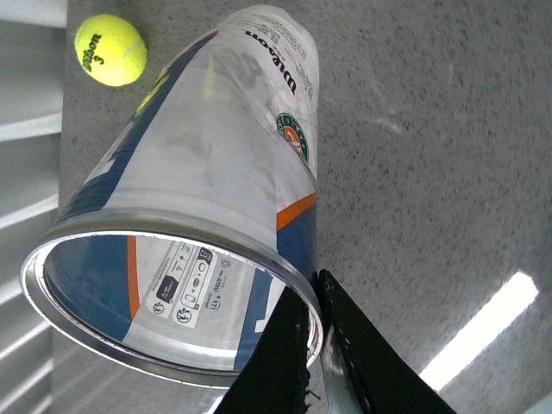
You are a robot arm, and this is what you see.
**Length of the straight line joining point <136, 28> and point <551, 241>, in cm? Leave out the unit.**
45.0

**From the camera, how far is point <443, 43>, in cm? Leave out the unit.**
27.0

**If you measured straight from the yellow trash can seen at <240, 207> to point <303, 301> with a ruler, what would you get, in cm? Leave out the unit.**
Not visible.

